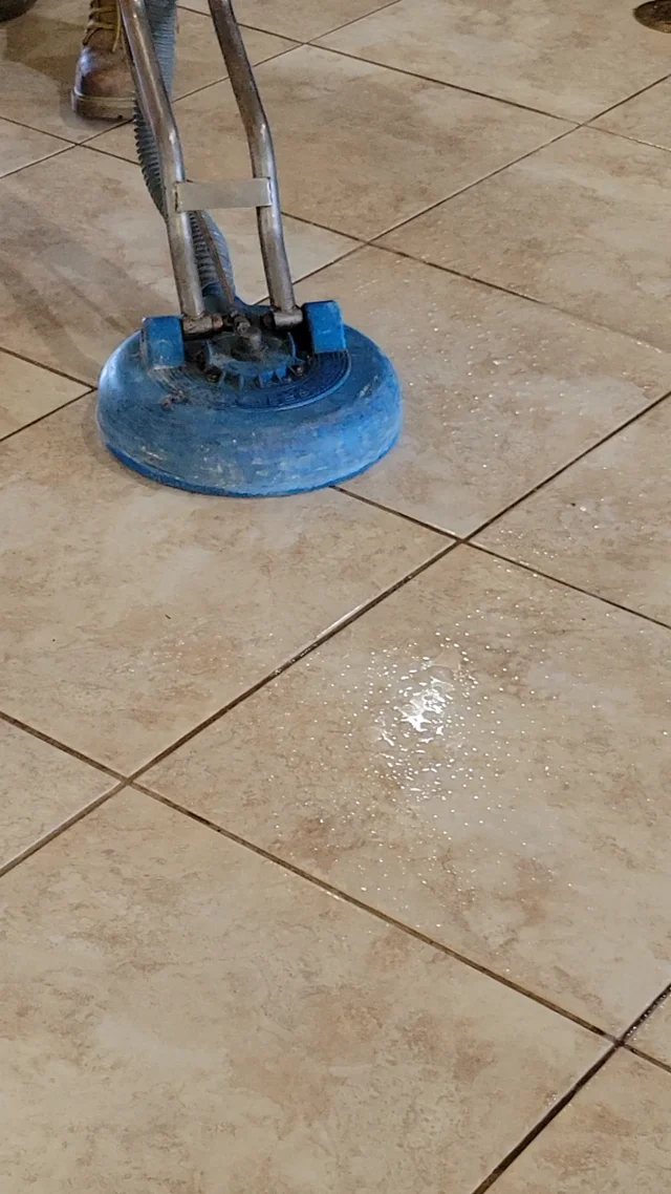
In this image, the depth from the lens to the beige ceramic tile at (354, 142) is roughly 334 centimeters.
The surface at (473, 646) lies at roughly 240 centimeters from the camera.
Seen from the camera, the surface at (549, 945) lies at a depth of 211 centimeters.
